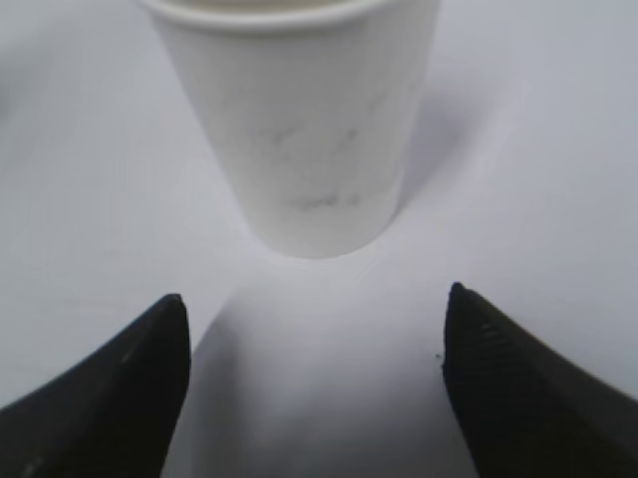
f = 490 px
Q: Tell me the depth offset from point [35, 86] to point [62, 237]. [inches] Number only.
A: -2.6
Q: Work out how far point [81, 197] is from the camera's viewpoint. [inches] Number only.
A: 7.1
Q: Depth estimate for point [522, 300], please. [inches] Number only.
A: 5.5
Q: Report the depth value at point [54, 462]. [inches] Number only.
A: 2.4
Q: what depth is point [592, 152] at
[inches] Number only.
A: 6.9
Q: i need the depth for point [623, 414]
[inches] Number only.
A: 2.8
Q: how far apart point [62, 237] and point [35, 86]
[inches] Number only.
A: 4.2
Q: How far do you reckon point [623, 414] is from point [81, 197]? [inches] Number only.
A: 6.9
